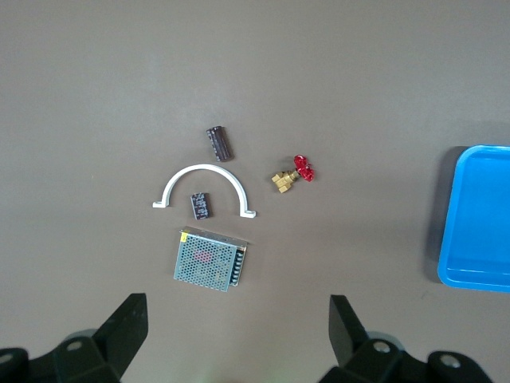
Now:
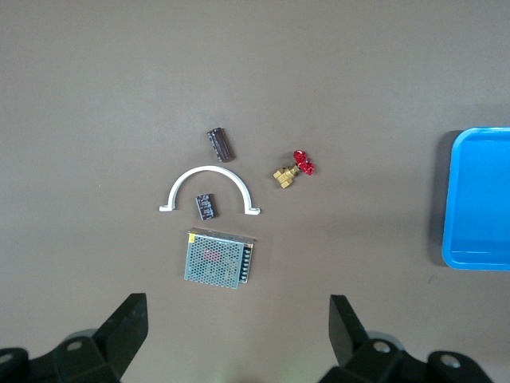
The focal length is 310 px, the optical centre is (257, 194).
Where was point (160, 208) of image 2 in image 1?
[153, 204]
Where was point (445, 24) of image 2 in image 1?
[458, 36]
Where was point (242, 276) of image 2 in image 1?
[233, 279]
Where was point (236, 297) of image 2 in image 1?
[225, 300]
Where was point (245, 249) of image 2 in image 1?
[238, 252]
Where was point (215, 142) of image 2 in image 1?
[214, 140]
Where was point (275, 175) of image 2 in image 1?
[273, 179]
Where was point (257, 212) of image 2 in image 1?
[253, 215]
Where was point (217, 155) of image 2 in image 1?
[216, 154]
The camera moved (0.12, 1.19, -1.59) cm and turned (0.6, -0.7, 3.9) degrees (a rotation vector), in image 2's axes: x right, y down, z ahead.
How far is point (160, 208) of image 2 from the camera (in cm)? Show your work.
Same point in image 1: (153, 204)
Lens distortion: small
Without the rotation = (153, 204) rotated by (-0.6, 0.7, -3.9) degrees = (158, 214)
Disparity in y = 214 - 208 = 6 px, too small to triangulate
Depth by eye ≈ 61.2 cm
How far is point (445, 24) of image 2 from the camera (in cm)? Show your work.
Same point in image 1: (458, 36)
Lens distortion: small
Without the rotation = (458, 36) rotated by (-0.6, 0.7, -3.9) degrees = (451, 25)
Disparity in x = 451 - 445 = 6 px, too small to triangulate
Depth by eye ≈ 54.0 cm
